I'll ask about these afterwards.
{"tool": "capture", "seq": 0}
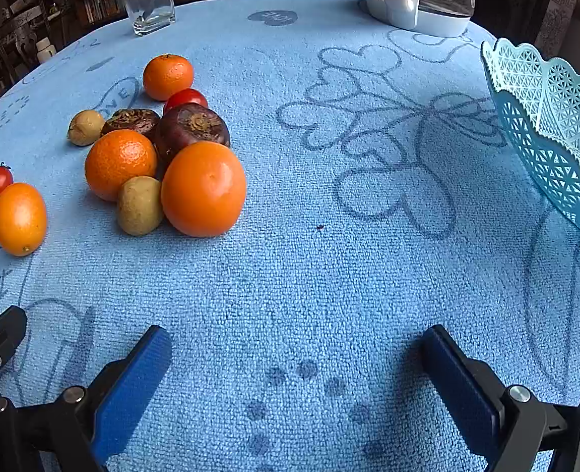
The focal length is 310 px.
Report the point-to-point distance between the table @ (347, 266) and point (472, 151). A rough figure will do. 0.12 m
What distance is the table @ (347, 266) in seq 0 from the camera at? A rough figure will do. 0.12 m
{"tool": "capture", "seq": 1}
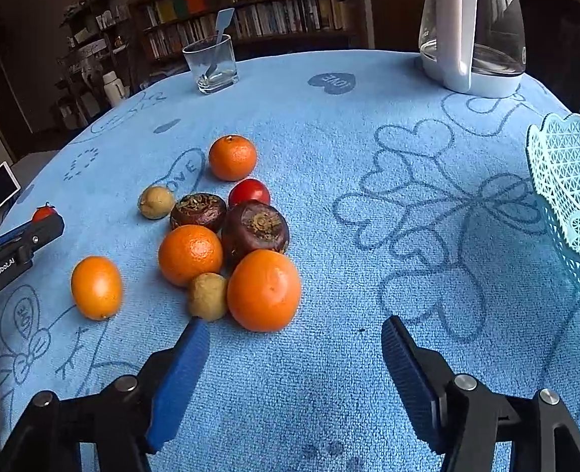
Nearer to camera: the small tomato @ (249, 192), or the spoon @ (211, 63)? The small tomato
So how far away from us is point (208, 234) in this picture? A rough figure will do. 0.18 m
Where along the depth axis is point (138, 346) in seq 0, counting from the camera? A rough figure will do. 0.09 m
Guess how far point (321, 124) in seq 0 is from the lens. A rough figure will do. 0.18 m
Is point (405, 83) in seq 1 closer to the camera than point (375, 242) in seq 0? No
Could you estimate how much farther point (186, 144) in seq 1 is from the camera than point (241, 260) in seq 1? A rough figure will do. 0.14 m
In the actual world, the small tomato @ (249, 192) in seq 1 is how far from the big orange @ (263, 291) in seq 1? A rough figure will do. 0.08 m
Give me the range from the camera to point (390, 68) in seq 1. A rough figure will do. 0.37 m
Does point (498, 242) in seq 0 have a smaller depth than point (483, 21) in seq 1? Yes
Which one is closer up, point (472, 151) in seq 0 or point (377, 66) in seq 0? Point (472, 151) in seq 0
